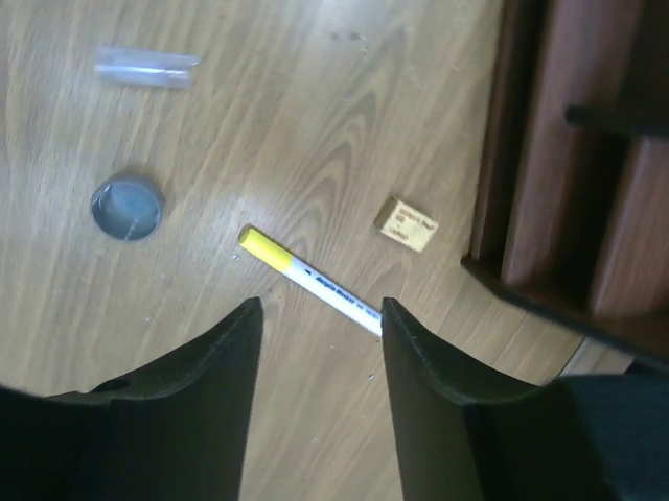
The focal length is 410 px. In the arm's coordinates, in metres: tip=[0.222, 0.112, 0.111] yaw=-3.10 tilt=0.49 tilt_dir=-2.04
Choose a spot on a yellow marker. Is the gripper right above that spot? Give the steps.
Yellow marker: at (268, 251)
Going straight down, the gripper lands at: (282, 214)
Gap right in the picture ~ -0.010 m
Gap up in the picture ~ -0.019 m
Picture right, in the arm's axes = (cos(yaw), sin(yaw)) = (cos(-3.10), sin(-3.10)) = (-0.999, -0.042)
Picture up, in the arm's axes = (-sin(yaw), cos(yaw)) = (0.042, -0.999)
Move = gap right * picture right + gap up * picture up = -0.010 * (-0.999, -0.042) + (-0.019) * (0.042, -0.999) = (0.009, 0.019) m
New position = tip + move = (0.222, 0.112) + (0.009, 0.019) = (0.231, 0.131) m
Length of the move = sqrt(0.009**2 + 0.019**2) = 0.021 m
Lined up (within 0.02 m)? 0.021 >= 0.02, so no
